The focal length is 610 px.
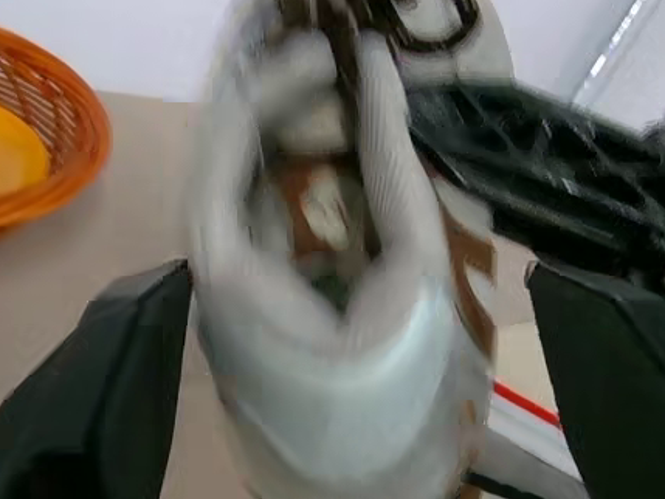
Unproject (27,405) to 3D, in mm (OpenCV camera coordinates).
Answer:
(-34, 17, 65)

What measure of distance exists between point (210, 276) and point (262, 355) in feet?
0.049

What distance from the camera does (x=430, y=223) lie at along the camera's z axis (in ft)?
0.340

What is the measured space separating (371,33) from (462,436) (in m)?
0.073

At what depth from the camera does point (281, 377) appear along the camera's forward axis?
3.42 inches

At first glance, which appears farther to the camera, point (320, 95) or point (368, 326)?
point (320, 95)

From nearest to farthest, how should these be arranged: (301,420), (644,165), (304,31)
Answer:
(301,420) → (304,31) → (644,165)

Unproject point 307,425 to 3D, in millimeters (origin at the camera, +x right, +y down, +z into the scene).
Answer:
(-4, 25, 87)

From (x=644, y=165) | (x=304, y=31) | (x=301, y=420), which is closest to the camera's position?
(x=301, y=420)

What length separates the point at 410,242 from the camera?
0.102 m

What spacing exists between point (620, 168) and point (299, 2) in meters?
0.074

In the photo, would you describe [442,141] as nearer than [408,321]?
No

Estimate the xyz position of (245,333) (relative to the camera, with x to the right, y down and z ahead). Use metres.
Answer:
(-0.013, 0.012, 0.090)

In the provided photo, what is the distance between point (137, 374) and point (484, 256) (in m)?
0.074

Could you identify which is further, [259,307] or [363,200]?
[363,200]

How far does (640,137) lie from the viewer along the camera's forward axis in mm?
134

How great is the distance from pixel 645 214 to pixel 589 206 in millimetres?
11

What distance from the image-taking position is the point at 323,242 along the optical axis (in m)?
0.110

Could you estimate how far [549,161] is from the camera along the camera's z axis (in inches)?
5.00

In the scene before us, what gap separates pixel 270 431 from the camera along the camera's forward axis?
3.51 inches

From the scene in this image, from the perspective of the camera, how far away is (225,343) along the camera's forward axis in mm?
92

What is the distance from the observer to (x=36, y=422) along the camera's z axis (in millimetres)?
63
